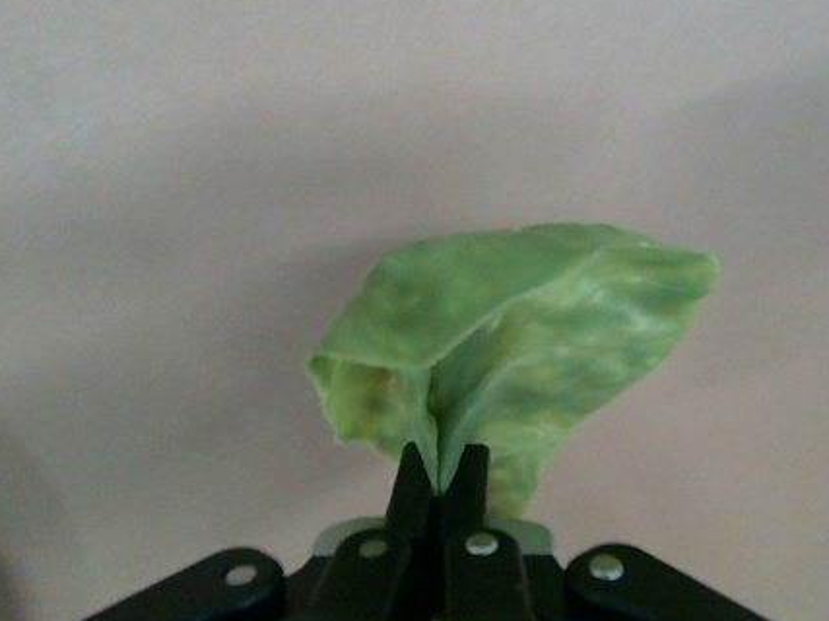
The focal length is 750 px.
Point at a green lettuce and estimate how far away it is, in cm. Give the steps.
Position in the image: (480, 338)
Edges: (388, 454), (599, 226)
Size in the image = sqrt((599 - 388)^2 + (454 - 226)^2) = 311 px
Physical size ≈ 6.6 cm
Depth = focal length * physical size / size in the image = 750 * 6.6 / 311 = 15.9 cm
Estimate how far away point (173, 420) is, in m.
0.295
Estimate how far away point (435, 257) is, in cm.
15.5
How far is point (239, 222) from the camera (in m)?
0.274
